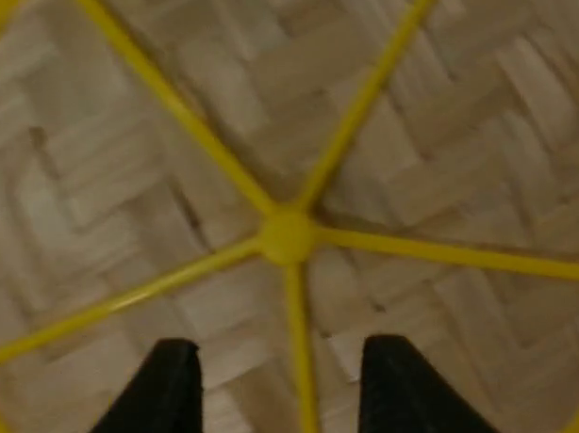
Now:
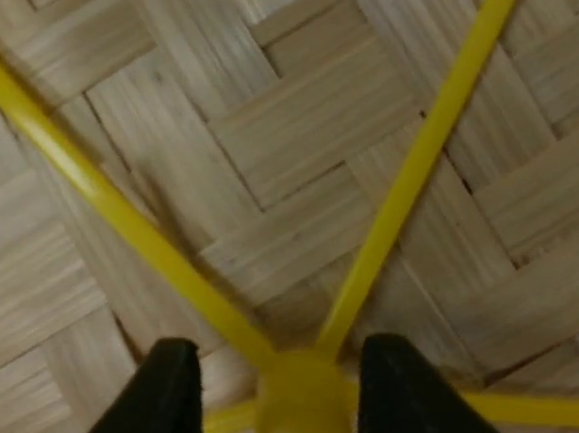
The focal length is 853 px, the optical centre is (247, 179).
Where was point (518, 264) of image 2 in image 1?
[425, 157]
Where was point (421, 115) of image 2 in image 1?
[372, 64]
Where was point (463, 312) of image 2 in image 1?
[396, 190]
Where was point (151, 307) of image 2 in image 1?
[198, 178]
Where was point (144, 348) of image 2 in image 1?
[194, 206]
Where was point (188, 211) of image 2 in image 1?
[227, 119]
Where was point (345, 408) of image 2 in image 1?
[318, 233]
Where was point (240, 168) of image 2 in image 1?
[260, 93]
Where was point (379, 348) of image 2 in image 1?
on the gripper
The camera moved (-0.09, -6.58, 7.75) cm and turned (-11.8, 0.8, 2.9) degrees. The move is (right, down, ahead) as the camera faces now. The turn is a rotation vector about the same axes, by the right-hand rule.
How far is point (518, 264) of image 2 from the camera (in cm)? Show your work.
In image 1: (425, 157)
Lens distortion: small
Without the rotation = (425, 157) rotated by (11.8, -0.8, -2.9) degrees = (411, -31)
Parallax in y = -31 - 264 = -295 px
Pixels from centre = -31 - 179 = -210 px
Depth = (focal length * move down - pixels from centre * move ahead) / parallax = (853 * (-6.58) - (-210) * 7.75) / (-295) = (-5612.74 - (-1627.5)) / (-295) = -3985.24 / (-295) = 13.5 cm
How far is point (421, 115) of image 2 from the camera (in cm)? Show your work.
In image 1: (372, 64)
Lens distortion: small
Without the rotation = (372, 64) rotated by (11.8, -0.8, -2.9) degrees = (355, -129)
Parallax in y = -129 - 115 = -244 px
Pixels from centre = -129 - 179 = -308 px
Depth = (focal length * move down - pixels from centre * move ahead) / parallax = (853 * (-6.58) - (-308) * 7.75) / (-244) = (-5612.74 - (-2387)) / (-244) = -3225.74 / (-244) = 13.2 cm
